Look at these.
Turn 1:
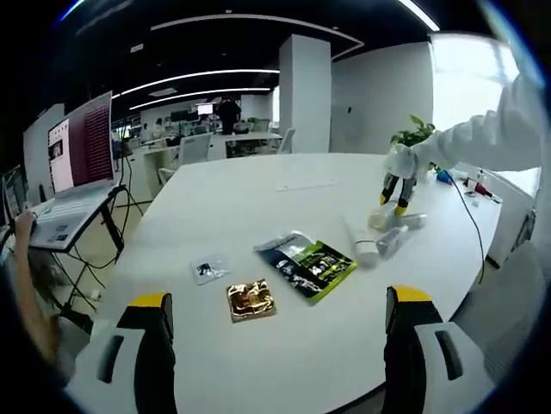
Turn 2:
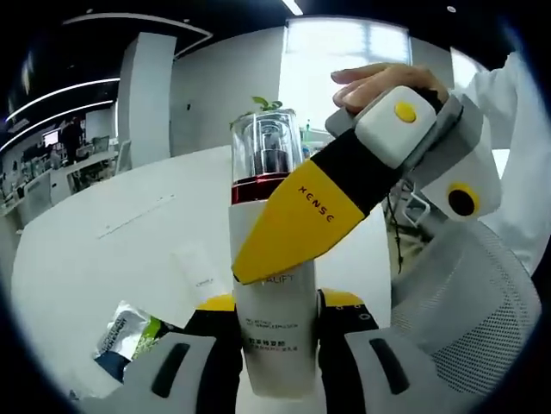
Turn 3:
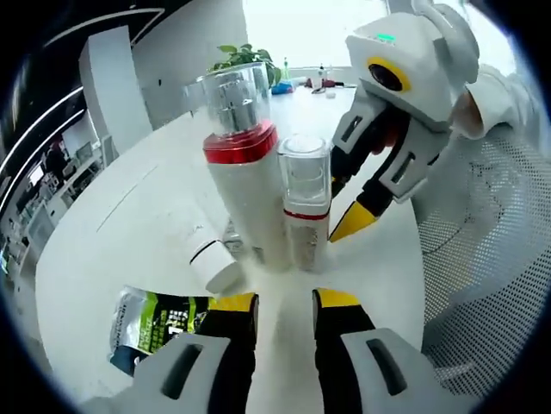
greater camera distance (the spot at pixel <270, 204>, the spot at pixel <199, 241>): the spot at pixel <199, 241>
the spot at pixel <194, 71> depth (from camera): 74 in
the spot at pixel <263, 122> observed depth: 4 in
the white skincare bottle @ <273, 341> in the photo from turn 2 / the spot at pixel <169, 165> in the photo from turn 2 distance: 40 in
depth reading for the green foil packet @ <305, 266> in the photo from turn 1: 12 in
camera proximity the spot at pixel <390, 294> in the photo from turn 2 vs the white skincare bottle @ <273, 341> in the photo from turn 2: the white skincare bottle @ <273, 341> in the photo from turn 2
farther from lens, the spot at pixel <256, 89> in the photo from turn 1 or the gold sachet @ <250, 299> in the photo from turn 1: the spot at pixel <256, 89> in the photo from turn 1
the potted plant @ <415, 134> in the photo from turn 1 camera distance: 30 in
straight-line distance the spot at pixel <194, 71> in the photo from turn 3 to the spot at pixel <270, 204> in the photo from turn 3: 115 in
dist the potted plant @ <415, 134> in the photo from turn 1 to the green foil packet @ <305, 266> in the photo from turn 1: 39 in
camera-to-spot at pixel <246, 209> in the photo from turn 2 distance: 3 in
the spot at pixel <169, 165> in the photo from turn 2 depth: 33 in
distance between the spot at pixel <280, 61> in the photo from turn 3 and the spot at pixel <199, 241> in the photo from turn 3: 93 in
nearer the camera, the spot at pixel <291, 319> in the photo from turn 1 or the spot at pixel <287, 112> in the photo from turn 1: the spot at pixel <291, 319> in the photo from turn 1
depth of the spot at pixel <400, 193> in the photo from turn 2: 70 in
